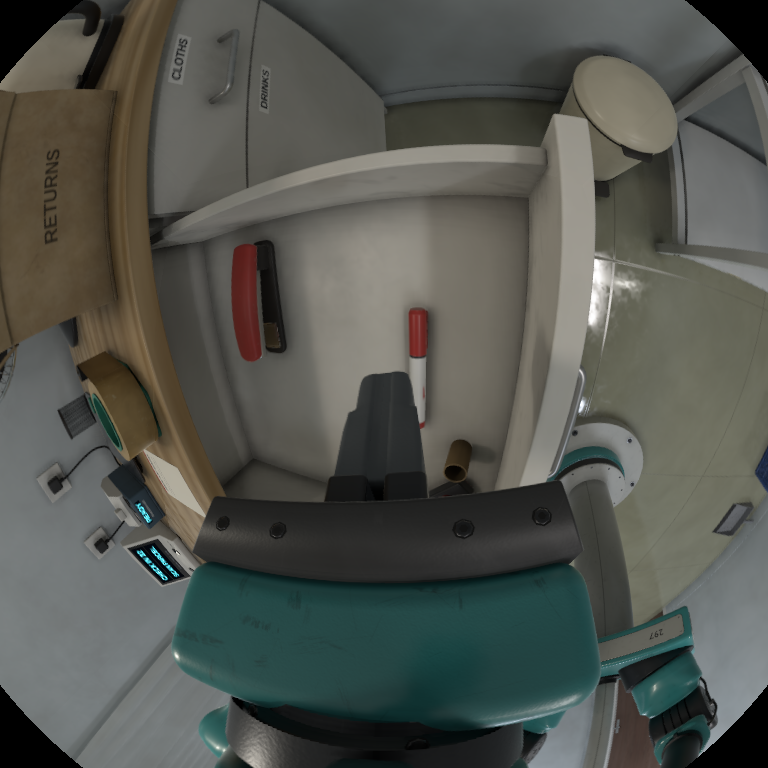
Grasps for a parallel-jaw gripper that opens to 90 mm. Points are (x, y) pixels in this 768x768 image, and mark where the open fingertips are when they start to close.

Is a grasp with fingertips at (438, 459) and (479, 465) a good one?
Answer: Yes

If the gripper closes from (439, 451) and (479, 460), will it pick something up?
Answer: Yes

